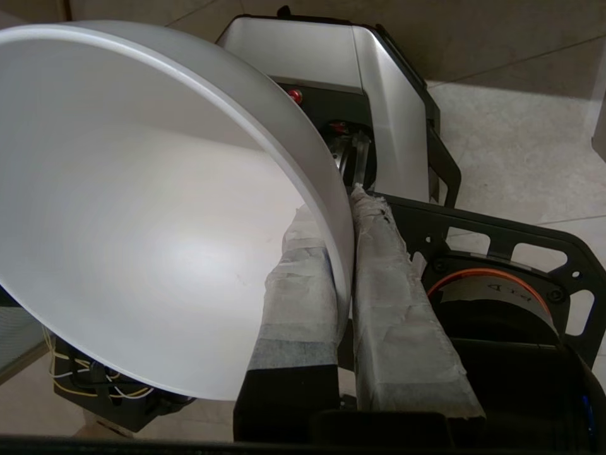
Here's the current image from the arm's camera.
Can you estimate how far the point at (x=459, y=50) is from the pale floor tiles located at (x=538, y=157), in metres?
0.262 m
What's the length of the vector from the point at (x=350, y=45) to the point at (x=380, y=115), in metres?
0.118 m
Check whether the distance from the camera to the pale floor tiles located at (x=538, y=157) is below 0.5 m. Return a boolean.
false
Please report the distance between the lens and the point at (x=350, y=45). I need it in metres.
0.637 m
